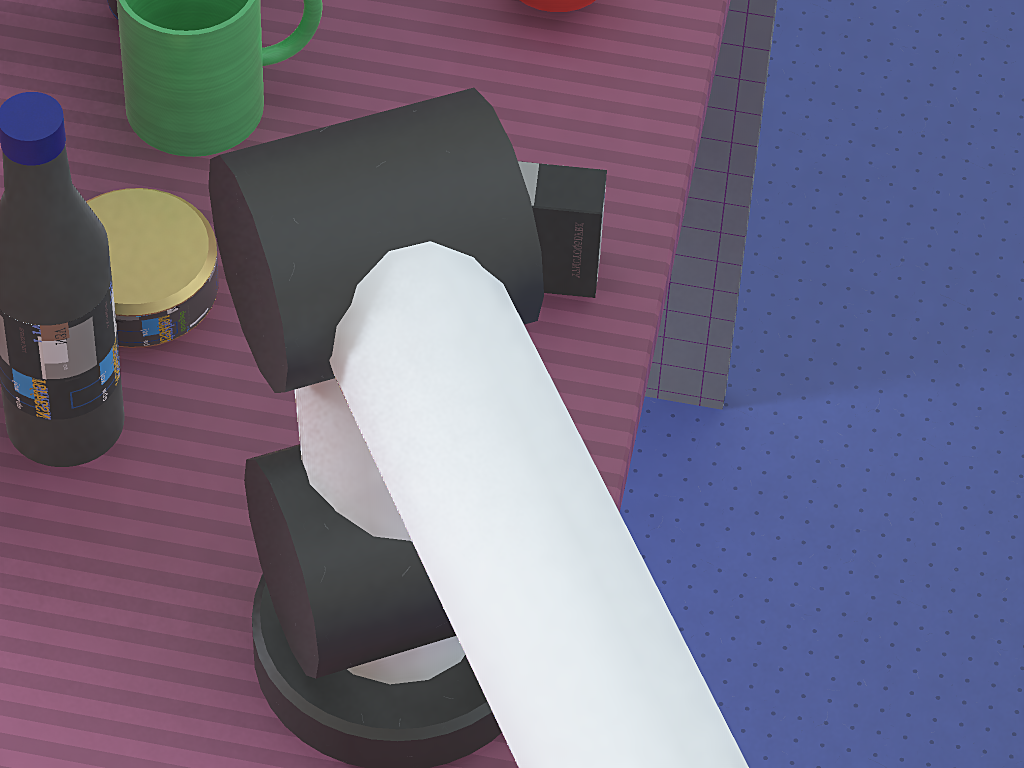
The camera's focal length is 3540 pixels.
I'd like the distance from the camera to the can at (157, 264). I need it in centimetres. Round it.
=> 182 cm
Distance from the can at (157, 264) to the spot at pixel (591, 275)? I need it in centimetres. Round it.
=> 22 cm
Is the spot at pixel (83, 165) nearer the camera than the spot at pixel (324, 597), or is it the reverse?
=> The spot at pixel (324, 597)
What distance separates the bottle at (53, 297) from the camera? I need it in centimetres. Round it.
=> 167 cm
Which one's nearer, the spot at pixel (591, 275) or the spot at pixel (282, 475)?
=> The spot at pixel (282, 475)
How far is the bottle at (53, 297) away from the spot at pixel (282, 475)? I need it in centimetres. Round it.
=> 16 cm
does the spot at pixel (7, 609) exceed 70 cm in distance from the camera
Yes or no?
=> Yes
